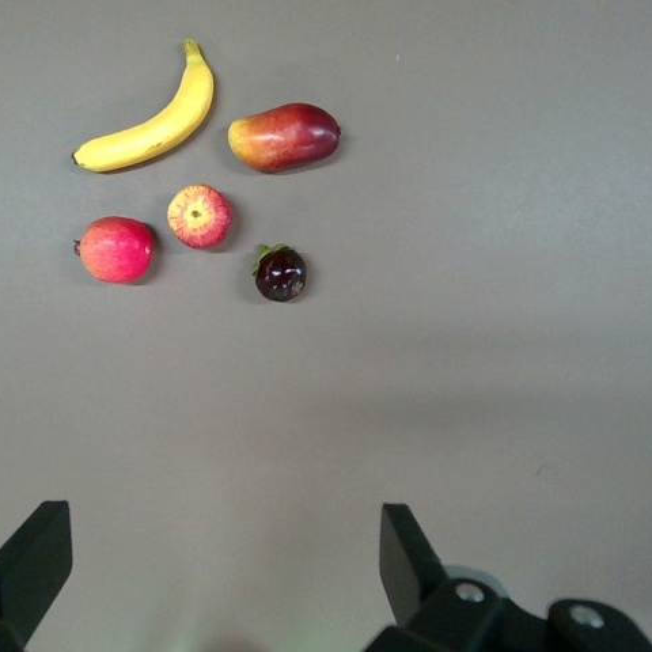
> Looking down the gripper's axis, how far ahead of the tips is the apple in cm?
41.6
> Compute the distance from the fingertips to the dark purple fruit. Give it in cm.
43.9
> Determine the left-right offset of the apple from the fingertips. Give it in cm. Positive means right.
-5.1
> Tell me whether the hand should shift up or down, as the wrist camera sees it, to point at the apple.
up
